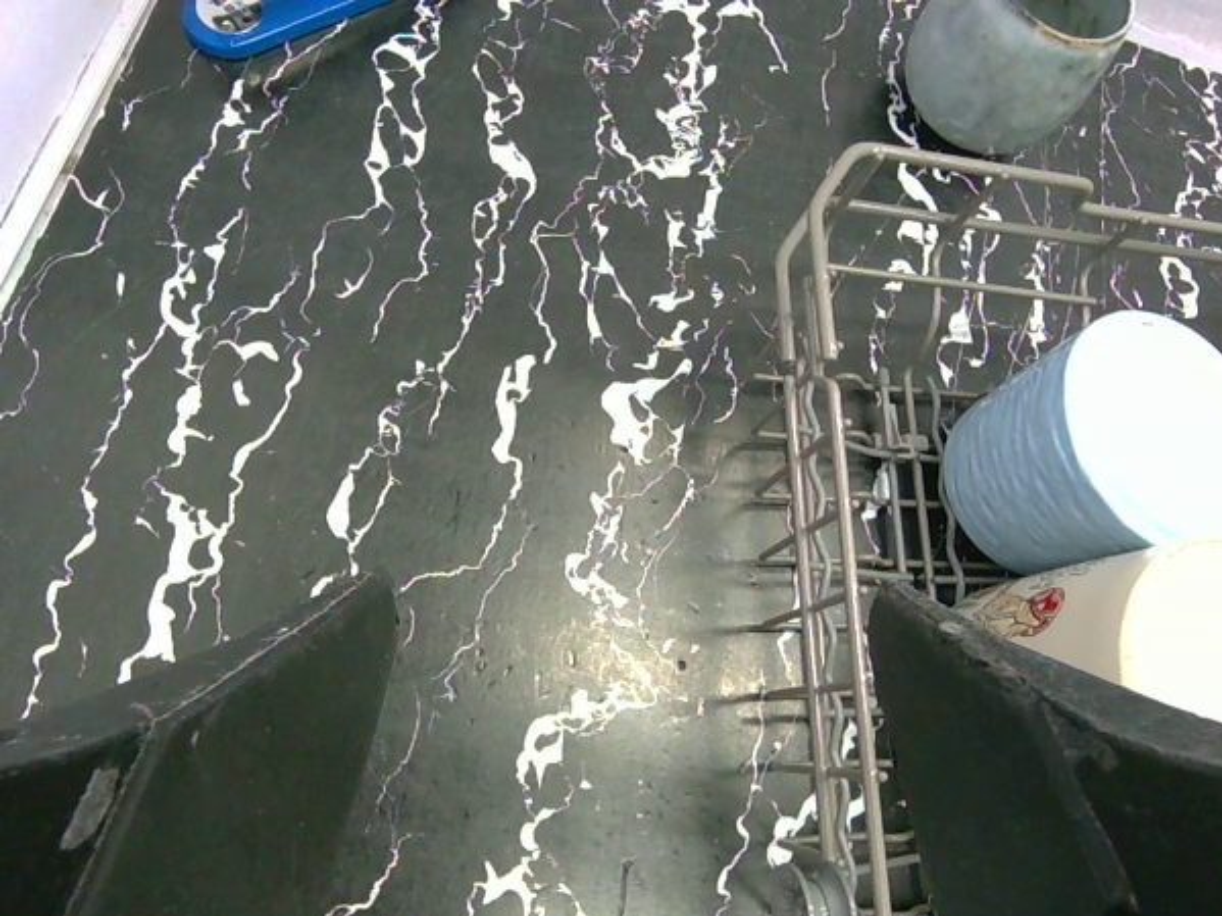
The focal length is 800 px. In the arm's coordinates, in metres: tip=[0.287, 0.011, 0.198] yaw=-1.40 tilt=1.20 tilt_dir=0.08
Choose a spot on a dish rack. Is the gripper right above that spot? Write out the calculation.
Dish rack: at (859, 427)
Where the gripper would land: (527, 681)
Offset right in the image ≈ 0.152 m
Offset up in the image ≈ 0.124 m
Image right, in the arm's axes = (cos(yaw), sin(yaw)) = (cos(-1.40), sin(-1.40)) = (0.170, -0.985)
Image up, in the arm's axes = (-sin(yaw), cos(yaw)) = (0.985, 0.170)
Move = offset right × image right + offset up × image up = 0.152 × (0.170, -0.985) + 0.124 × (0.985, 0.170) = (0.148, -0.129) m
Target = tip + move = (0.287, 0.011) + (0.148, -0.129) = (0.435, -0.118) m
Length of the move = √(0.148² + (-0.129)²) = 0.196 m
Lined up (within 0.02 m)? 0.196 ≥ 0.02, so no
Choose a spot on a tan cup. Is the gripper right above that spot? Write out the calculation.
Tan cup: at (1194, 623)
Where the gripper would land: (527, 681)
Offset right in the image ≈ 0.193 m
Offset up in the image ≈ 0.012 m
Image right, in the arm's axes = (cos(yaw), sin(yaw)) = (cos(-1.40), sin(-1.40)) = (0.170, -0.985)
Image up, in the arm's axes = (-sin(yaw), cos(yaw)) = (0.985, 0.170)
Move = offset right × image right + offset up × image up = 0.193 × (0.170, -0.985) + 0.012 × (0.985, 0.170) = (0.045, -0.188) m
Target = tip + move = (0.287, 0.011) + (0.045, -0.188) = (0.332, -0.177) m
Length of the move = √(0.045² + (-0.188)²) = 0.193 m
Lined up (within 0.02 m)? 0.193 ≥ 0.02, so no
